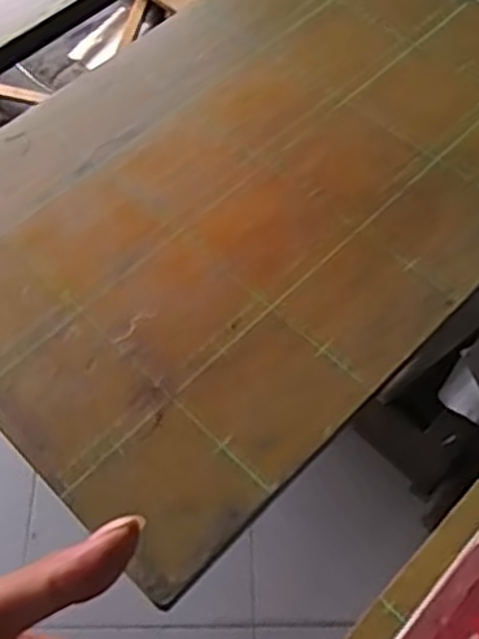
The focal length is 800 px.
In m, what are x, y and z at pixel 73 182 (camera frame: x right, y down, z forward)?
(-0.144, -0.118, 0.680)

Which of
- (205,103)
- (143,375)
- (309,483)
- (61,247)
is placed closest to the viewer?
(143,375)

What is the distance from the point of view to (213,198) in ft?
2.19

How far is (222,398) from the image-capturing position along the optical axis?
56.9 cm

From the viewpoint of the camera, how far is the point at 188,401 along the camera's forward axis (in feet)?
1.88

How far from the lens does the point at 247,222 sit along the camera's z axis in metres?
0.66

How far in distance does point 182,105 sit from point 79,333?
253 millimetres

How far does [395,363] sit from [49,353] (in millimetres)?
254

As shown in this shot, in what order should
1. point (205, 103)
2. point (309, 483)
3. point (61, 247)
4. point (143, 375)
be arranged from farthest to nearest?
point (309, 483)
point (205, 103)
point (61, 247)
point (143, 375)

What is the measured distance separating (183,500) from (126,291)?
174 mm

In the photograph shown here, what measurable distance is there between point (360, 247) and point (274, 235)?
70 millimetres

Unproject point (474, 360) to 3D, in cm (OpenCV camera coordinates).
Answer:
(39.1, 6.7, 134.6)

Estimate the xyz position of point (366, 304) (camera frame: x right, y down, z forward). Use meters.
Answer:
(0.098, -0.012, 0.617)

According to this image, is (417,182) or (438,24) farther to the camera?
(438,24)

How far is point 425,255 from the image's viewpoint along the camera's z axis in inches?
24.96

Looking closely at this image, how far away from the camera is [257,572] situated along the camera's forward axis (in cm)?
140.0

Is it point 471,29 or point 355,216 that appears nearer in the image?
point 355,216

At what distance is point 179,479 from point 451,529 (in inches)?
6.96

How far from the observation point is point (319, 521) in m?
1.38

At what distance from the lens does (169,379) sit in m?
0.58

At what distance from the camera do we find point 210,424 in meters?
0.56

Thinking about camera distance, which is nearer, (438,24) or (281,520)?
(438,24)

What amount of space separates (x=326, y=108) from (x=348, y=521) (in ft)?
2.76
